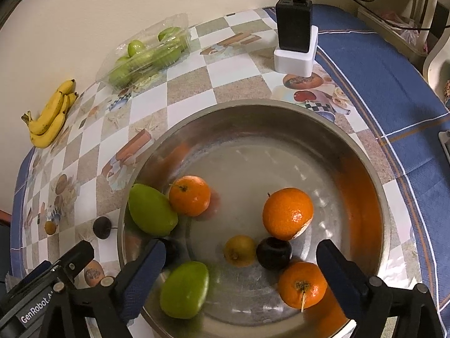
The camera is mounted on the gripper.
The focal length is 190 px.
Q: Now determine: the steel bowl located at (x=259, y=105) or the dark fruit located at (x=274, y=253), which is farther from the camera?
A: the steel bowl
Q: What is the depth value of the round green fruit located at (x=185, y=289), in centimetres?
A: 13.1 cm
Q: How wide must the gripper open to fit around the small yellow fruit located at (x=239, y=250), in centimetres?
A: 2.6 cm
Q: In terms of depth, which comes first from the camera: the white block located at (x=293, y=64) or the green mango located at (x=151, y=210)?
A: the green mango
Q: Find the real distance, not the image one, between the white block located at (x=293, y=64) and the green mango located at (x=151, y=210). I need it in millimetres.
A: 225 mm
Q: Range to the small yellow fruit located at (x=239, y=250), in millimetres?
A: 138 mm
